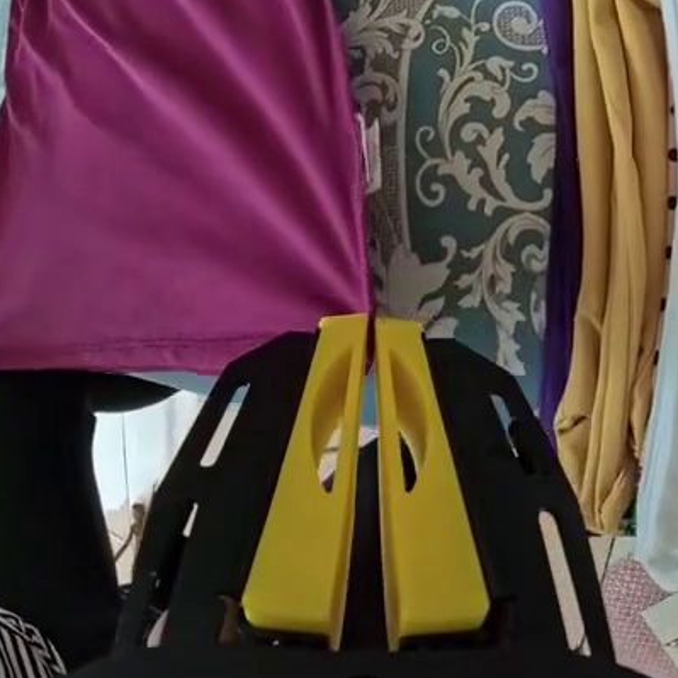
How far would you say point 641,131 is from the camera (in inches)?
8.88

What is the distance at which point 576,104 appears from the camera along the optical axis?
254mm

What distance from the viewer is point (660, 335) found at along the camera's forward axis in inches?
8.68

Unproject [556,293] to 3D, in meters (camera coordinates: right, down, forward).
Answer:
(0.134, -0.028, 0.276)

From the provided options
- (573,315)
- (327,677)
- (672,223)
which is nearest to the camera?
(327,677)

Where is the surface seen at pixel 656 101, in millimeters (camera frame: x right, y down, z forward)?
(185, -140, 222)

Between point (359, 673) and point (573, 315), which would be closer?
point (359, 673)

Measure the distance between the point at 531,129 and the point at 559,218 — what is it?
68 mm

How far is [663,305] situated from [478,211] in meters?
0.138

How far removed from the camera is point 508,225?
302 millimetres

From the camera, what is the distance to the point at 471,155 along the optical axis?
0.312m

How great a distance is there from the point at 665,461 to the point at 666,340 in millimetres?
62

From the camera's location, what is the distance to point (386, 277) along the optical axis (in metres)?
0.342

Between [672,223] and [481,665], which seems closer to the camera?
[481,665]

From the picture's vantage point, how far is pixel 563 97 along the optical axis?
0.260 metres

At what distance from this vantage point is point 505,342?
304 millimetres

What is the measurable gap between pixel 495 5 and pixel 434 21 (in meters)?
0.049

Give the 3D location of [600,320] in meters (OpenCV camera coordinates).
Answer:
(0.148, -0.011, 0.246)

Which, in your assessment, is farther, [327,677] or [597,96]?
[597,96]

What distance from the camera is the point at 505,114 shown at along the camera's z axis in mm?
299

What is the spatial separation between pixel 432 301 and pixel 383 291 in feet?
0.120

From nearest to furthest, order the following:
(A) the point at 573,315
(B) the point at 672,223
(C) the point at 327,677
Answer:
(C) the point at 327,677, (B) the point at 672,223, (A) the point at 573,315

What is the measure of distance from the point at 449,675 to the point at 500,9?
15.40 inches
